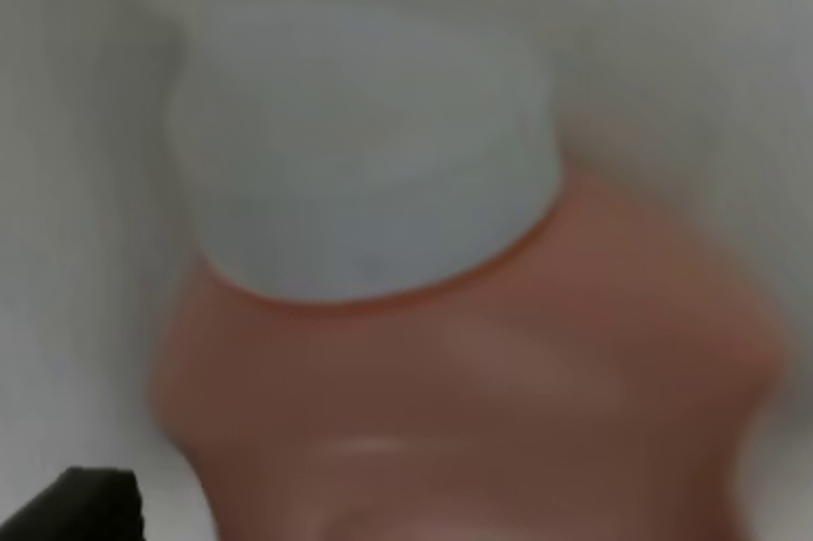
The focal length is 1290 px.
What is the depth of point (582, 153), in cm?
11.0
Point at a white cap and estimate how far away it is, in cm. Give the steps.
Position in the image: (368, 149)
Endpoints: (172, 145), (546, 76)
Span in the image = sqrt((546 - 172)^2 + (145 - 76)^2) = 380 px
Actual span ≈ 3.1 cm
Depth = focal length * actual span / span in the image = 1290 * 3.1 / 380 = 10.5 cm
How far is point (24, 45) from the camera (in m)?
0.10
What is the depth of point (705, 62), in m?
0.11
